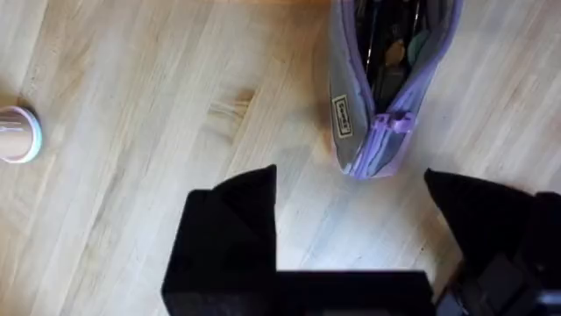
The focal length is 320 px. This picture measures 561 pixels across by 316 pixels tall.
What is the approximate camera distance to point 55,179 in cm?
45.4

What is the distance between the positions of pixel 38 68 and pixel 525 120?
606 mm

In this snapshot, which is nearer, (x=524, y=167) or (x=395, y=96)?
(x=395, y=96)

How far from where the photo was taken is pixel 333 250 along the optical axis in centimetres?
37.4

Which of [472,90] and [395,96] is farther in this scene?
[472,90]

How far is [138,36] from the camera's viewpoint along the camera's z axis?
16.13 inches

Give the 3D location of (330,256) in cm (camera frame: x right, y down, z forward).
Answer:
(6.2, 11.2, 37.5)

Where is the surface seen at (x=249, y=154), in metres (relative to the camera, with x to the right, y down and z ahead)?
(-0.035, -0.009, 0.388)

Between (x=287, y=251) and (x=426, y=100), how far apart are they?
231 millimetres

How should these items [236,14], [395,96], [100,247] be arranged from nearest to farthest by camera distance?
1. [395,96]
2. [236,14]
3. [100,247]

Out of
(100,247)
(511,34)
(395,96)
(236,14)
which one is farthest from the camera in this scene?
(100,247)

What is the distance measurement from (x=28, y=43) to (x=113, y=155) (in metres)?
0.204

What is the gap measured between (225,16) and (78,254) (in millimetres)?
383

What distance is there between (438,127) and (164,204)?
1.123 ft

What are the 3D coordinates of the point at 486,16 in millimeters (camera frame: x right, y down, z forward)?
(210, -146, 322)

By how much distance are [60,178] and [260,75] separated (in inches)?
12.75

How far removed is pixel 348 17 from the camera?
280 millimetres

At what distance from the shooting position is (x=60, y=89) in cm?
44.2

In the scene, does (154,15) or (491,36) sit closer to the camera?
(491,36)

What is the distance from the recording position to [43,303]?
1.548 feet

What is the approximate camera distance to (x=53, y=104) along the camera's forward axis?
1.465 feet

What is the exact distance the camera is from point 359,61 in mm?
282

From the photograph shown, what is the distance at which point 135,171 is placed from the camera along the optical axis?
42.5cm
